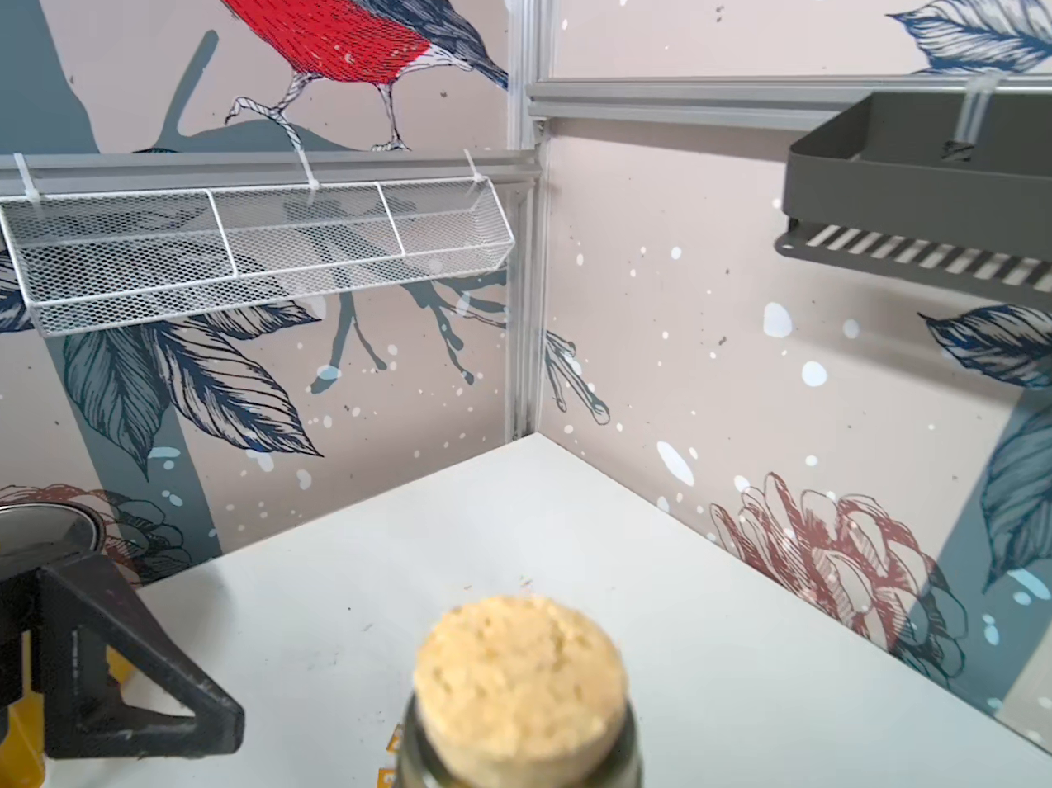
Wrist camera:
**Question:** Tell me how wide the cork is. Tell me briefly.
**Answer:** The physical width of the cork comes out to 2.2 centimeters.

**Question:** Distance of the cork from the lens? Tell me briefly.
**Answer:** The depth of the cork is 5.9 centimeters.

